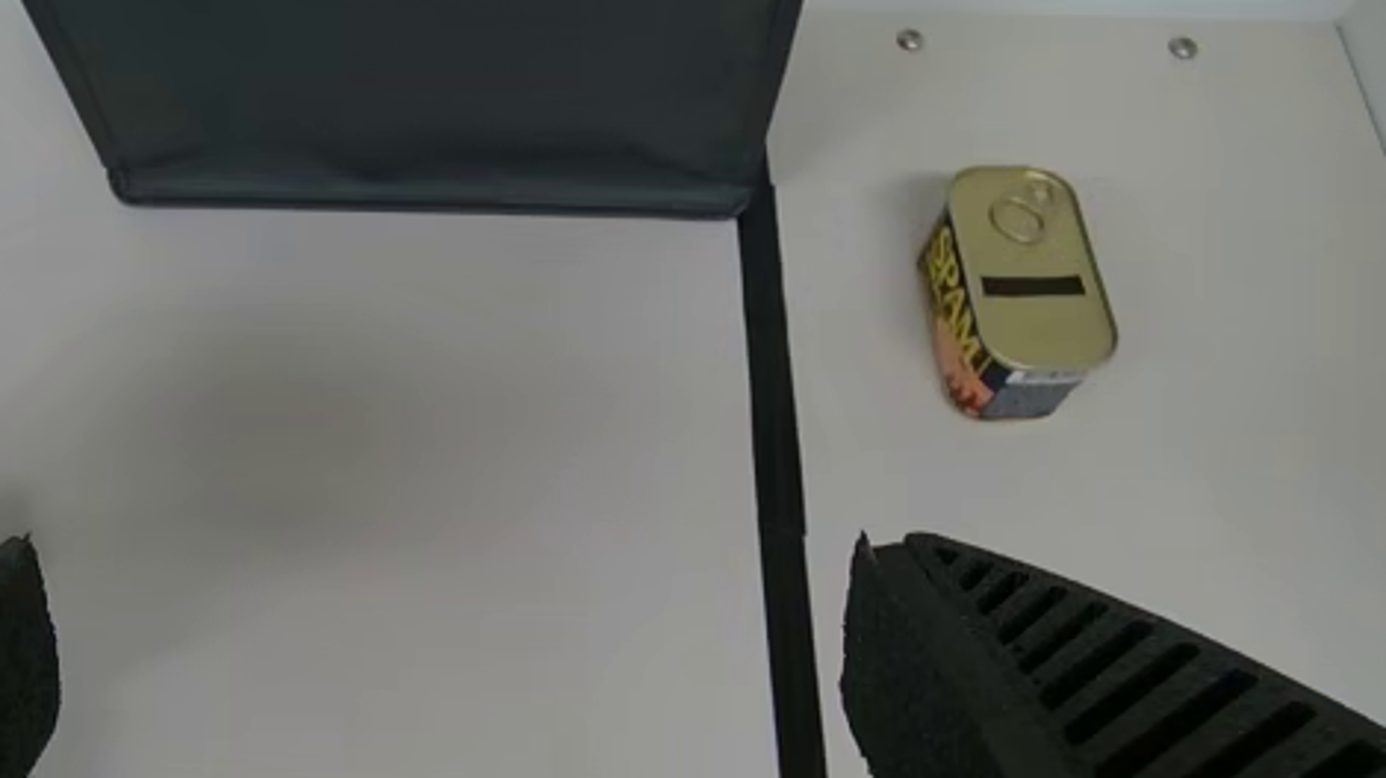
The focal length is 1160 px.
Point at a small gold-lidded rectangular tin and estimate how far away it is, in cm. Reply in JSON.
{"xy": [1012, 278], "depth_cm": 46.6}
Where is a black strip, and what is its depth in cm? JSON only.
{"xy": [762, 293], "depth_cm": 51.4}
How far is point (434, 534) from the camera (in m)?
0.463
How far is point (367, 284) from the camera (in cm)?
51.2
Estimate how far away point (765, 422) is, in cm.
48.7
